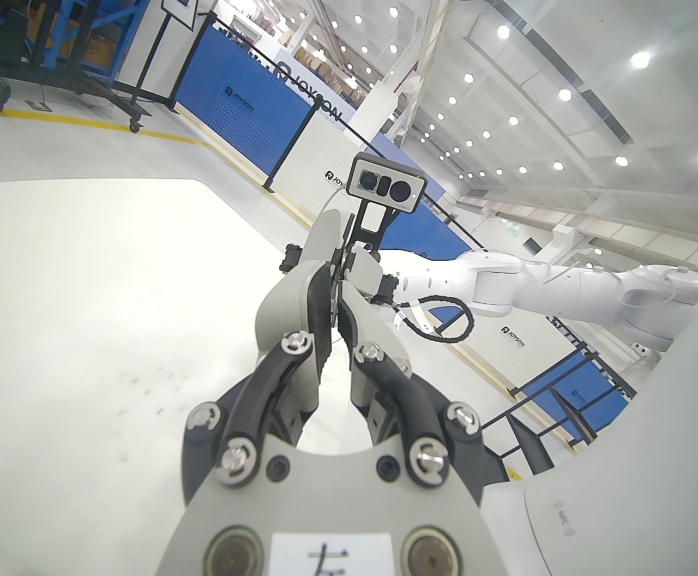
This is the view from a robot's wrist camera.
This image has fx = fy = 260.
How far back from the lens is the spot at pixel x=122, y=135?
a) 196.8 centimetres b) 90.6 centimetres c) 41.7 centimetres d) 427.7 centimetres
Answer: a) 196.8 centimetres
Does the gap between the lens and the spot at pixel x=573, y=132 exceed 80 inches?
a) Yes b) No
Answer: a) Yes
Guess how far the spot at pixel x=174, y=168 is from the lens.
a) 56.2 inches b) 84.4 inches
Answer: b) 84.4 inches
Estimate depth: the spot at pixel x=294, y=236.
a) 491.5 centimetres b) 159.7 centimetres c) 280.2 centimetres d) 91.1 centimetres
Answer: c) 280.2 centimetres
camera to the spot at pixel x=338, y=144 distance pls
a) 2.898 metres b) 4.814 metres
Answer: a) 2.898 metres
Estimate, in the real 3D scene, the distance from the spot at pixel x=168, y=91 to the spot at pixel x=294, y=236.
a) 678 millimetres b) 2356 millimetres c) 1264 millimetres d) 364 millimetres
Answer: b) 2356 millimetres
